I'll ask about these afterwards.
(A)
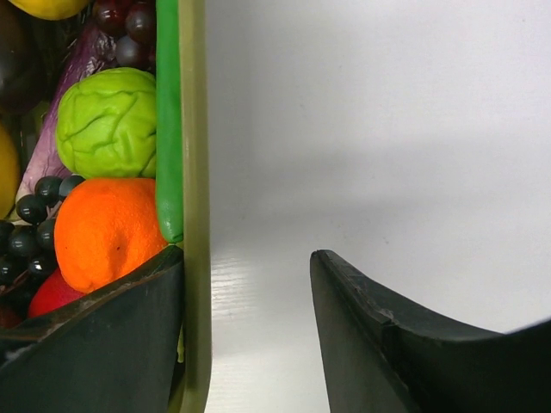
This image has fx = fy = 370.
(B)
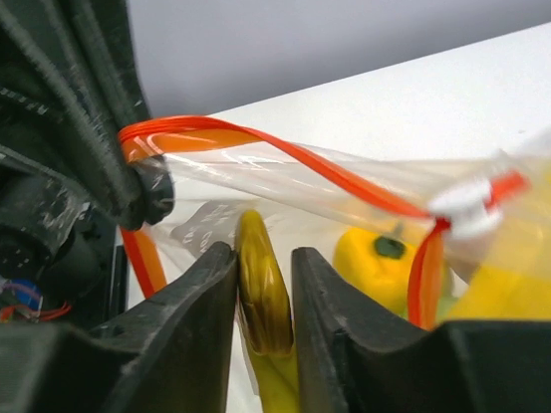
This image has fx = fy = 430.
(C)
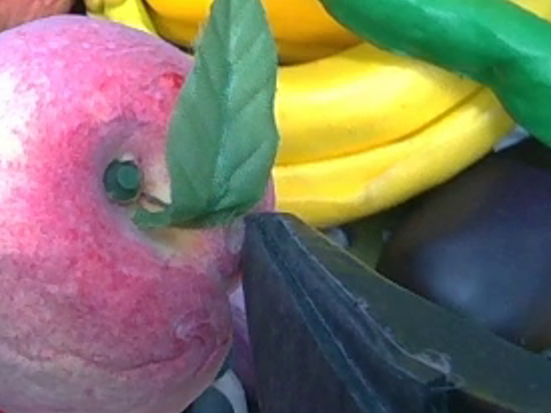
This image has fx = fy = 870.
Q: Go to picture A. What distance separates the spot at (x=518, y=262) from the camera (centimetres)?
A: ~32.0 centimeters.
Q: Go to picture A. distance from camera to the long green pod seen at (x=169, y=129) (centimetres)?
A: ~15.2 centimeters.
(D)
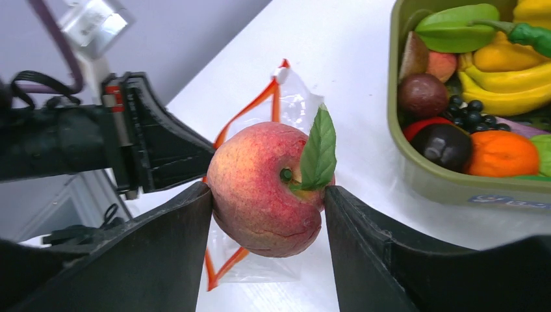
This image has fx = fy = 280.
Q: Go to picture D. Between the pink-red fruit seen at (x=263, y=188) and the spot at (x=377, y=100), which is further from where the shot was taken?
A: The spot at (x=377, y=100).
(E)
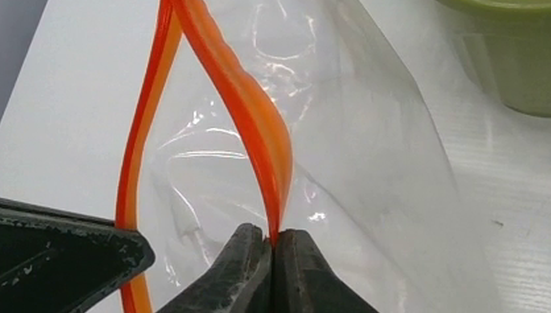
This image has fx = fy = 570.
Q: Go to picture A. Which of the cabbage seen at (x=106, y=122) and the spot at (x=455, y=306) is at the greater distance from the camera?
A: The spot at (x=455, y=306).
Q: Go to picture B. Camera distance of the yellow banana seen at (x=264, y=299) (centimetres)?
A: ~12.5 centimeters.
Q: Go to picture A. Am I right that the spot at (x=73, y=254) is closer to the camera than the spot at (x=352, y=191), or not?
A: Yes.
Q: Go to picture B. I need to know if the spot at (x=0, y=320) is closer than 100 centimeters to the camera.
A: Yes.
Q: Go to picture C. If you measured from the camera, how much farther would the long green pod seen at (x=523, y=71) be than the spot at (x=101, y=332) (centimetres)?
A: ~8.8 centimeters.
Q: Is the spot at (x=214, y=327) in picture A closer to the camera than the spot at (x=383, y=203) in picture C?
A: No.
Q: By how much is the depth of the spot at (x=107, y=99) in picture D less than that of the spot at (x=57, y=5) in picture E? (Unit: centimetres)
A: 42.6 centimeters.
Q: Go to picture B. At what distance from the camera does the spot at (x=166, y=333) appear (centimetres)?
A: ~7.2 centimeters.
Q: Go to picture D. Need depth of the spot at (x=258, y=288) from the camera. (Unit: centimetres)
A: ~42.2 centimeters.
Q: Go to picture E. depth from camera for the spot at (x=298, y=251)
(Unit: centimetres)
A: ~12.3 centimeters.
